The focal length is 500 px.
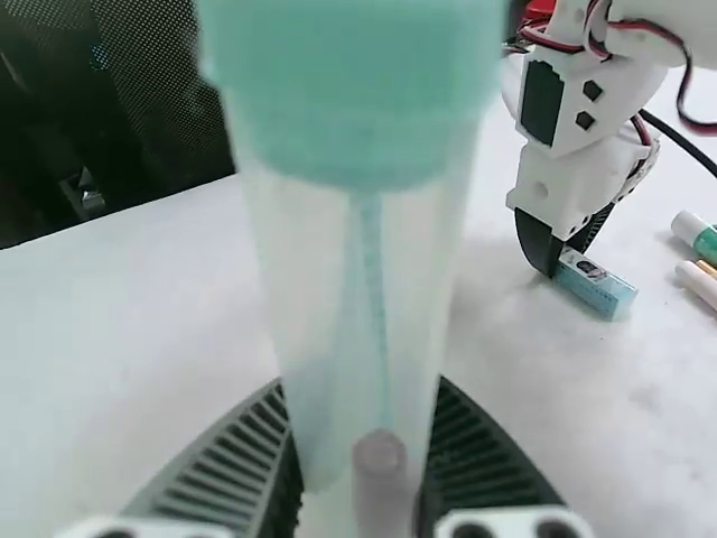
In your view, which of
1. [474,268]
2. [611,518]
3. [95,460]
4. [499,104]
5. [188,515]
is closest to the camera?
[188,515]

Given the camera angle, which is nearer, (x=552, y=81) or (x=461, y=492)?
(x=461, y=492)

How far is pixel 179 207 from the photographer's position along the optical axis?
1.420ft

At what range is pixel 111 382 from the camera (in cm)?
29.9

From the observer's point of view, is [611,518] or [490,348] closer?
[611,518]

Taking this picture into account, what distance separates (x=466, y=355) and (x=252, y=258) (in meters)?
0.17

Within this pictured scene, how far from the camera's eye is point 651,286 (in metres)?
0.30

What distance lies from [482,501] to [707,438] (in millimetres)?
182

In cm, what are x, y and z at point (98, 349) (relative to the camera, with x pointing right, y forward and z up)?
(-16.5, 32.1, -4.9)

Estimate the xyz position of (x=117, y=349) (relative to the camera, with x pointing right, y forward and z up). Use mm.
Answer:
(-152, 319, -49)

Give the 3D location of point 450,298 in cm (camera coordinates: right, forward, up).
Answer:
(5.6, 30.9, -1.7)

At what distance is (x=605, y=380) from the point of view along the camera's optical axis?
0.25 meters

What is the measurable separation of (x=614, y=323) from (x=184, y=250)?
0.977ft

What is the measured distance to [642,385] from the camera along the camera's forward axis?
25.0cm

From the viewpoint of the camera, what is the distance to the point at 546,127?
0.24 metres

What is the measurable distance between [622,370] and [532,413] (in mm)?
53

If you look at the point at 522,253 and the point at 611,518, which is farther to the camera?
the point at 522,253

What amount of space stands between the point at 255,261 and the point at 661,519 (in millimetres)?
276

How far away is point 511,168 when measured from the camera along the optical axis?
41.0cm

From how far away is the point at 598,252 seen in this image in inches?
12.77

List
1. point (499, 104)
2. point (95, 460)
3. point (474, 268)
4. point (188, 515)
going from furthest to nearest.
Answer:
1. point (499, 104)
2. point (474, 268)
3. point (95, 460)
4. point (188, 515)

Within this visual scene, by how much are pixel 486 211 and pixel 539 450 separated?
18.9 centimetres

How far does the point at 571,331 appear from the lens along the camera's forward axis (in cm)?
28.1
